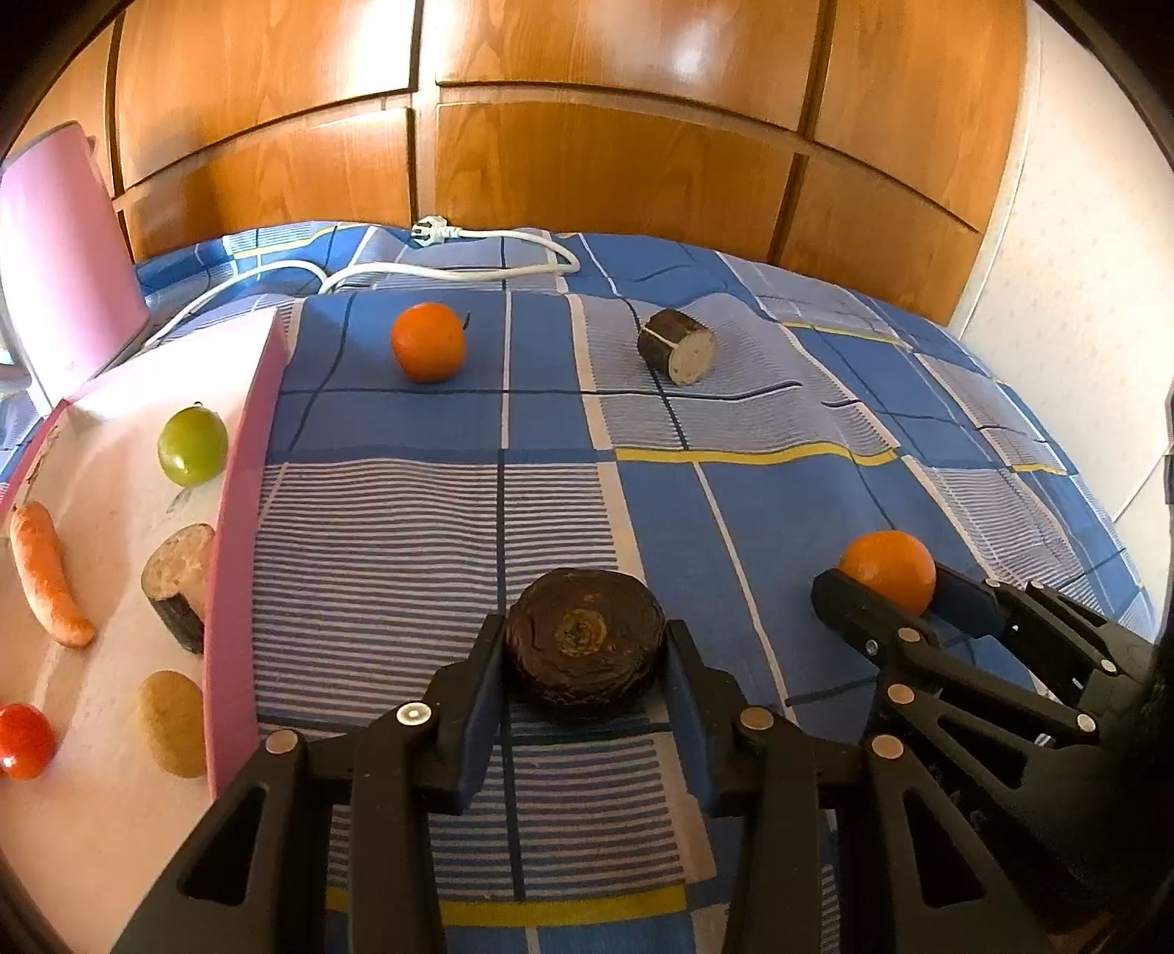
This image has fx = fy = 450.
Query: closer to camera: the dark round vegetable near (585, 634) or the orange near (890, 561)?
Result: the dark round vegetable
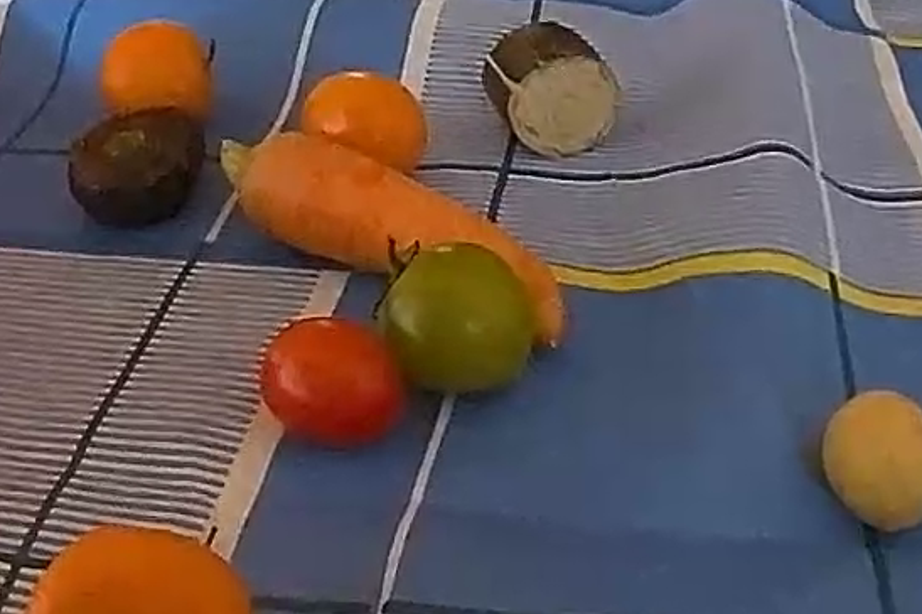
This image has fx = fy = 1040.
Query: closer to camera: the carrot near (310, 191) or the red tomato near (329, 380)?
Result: the red tomato
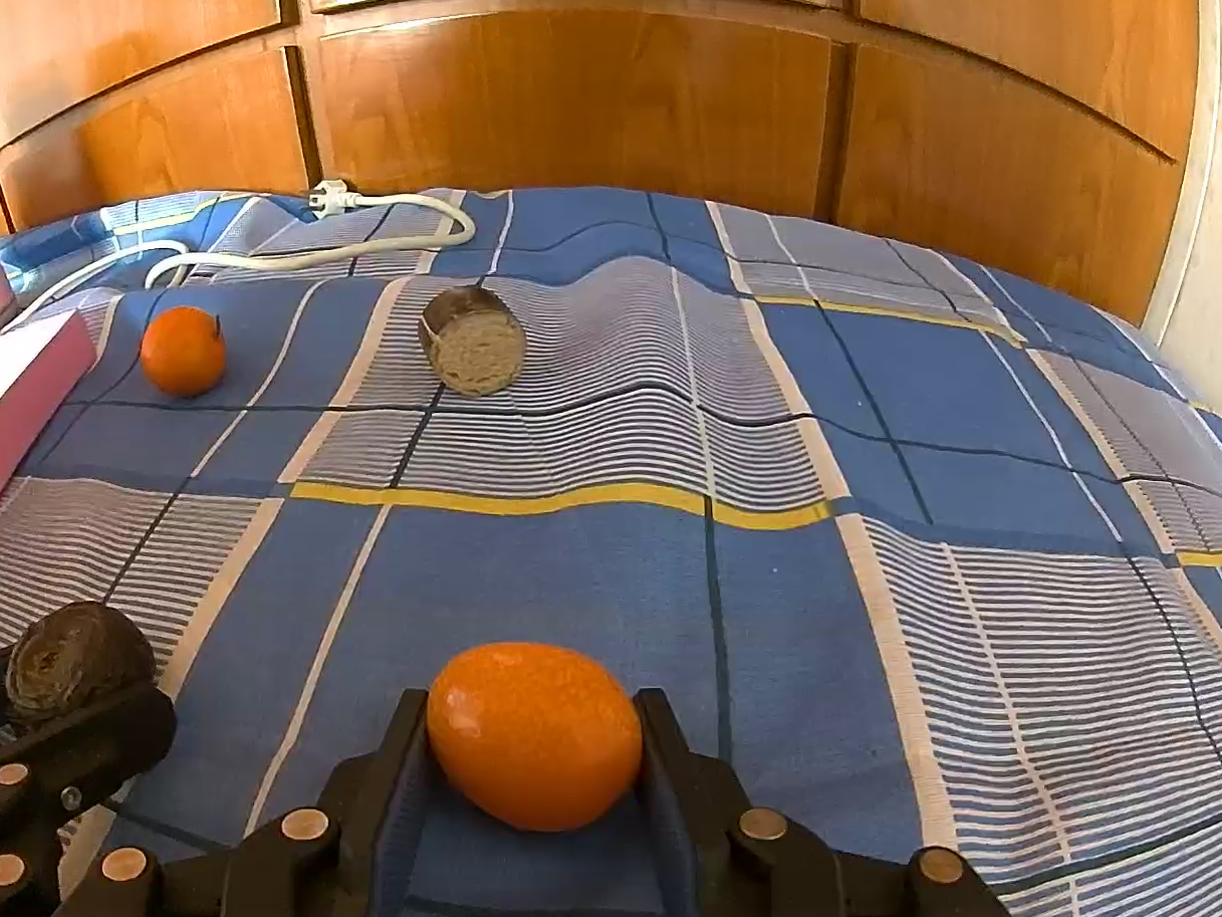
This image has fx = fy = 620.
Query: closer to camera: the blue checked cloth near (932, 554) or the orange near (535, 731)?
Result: the orange
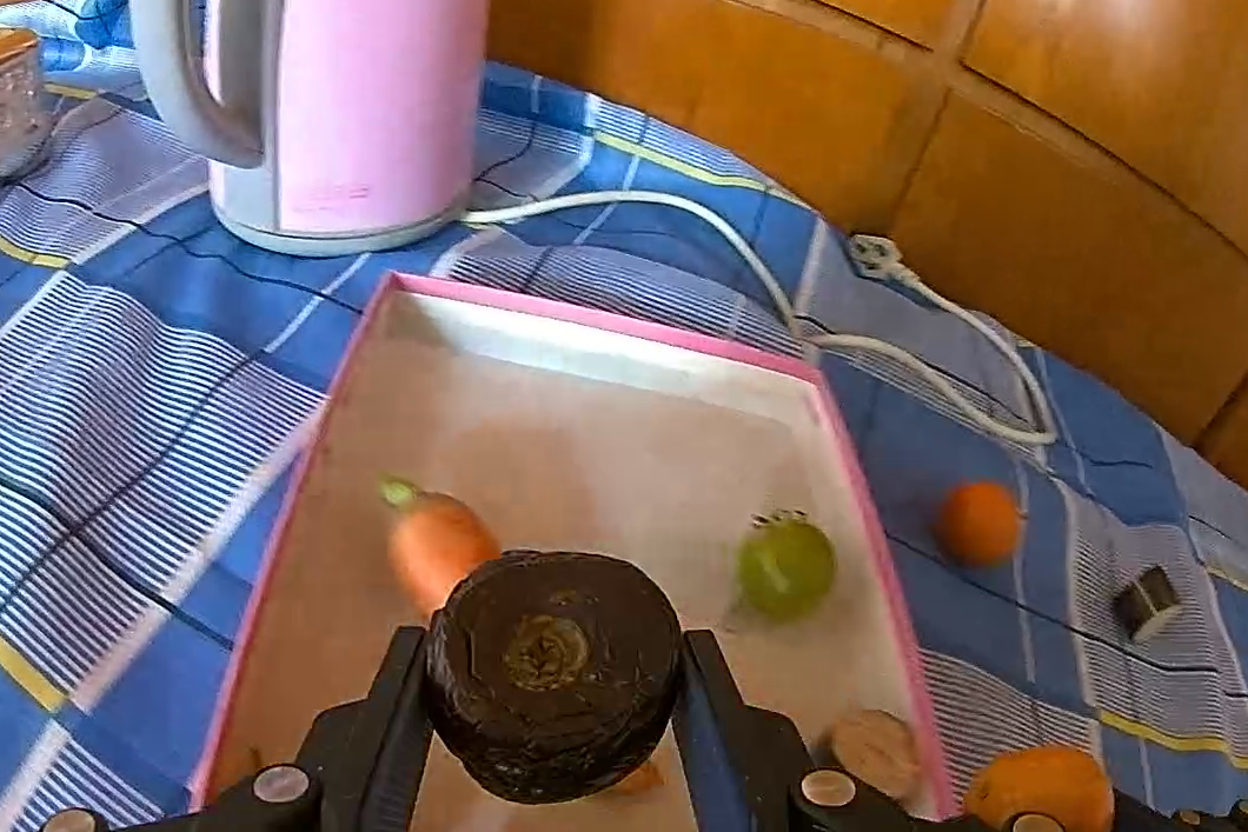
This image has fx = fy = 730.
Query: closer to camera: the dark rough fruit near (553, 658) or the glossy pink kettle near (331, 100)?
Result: the dark rough fruit
